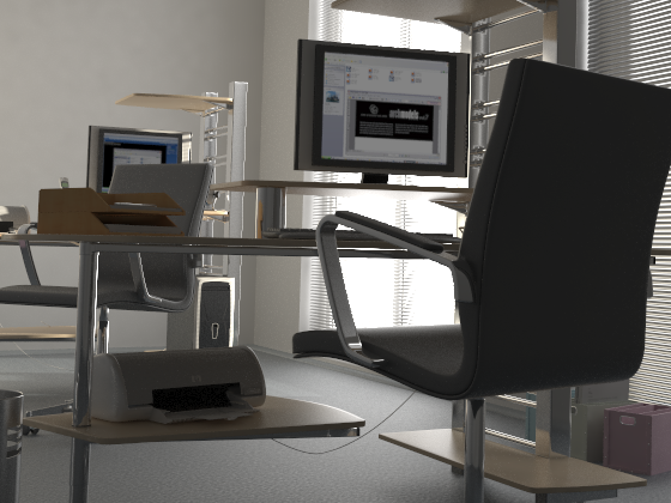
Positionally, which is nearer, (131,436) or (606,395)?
(131,436)

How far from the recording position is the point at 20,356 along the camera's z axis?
6.86m

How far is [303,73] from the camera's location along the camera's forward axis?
3.03 meters

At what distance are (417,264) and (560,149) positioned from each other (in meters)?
3.74

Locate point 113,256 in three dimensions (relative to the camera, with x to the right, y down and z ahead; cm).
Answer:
(-90, 2, 443)

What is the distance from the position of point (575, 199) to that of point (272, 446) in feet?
7.30

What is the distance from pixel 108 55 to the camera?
23.4 ft

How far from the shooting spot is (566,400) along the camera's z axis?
9.87 ft

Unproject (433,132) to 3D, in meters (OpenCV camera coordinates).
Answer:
(0.29, -0.35, 3.10)

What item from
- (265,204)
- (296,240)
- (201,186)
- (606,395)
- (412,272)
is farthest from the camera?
(412,272)

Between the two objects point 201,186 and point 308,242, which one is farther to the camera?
point 201,186

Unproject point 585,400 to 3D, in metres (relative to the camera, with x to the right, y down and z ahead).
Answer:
(0.87, 0.52, 3.69)

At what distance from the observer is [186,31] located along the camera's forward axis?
7.35 metres

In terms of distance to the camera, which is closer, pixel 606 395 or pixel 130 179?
pixel 606 395

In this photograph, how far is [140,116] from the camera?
723 cm

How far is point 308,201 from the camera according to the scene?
6873 mm

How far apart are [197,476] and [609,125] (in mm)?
1971

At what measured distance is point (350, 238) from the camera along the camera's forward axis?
249 centimetres

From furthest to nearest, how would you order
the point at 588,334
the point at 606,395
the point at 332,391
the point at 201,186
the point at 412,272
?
the point at 412,272, the point at 332,391, the point at 201,186, the point at 606,395, the point at 588,334

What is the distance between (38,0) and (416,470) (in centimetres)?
469

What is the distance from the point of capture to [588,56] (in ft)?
14.1

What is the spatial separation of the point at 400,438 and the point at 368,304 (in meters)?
3.11

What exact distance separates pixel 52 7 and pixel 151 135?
1.90 metres
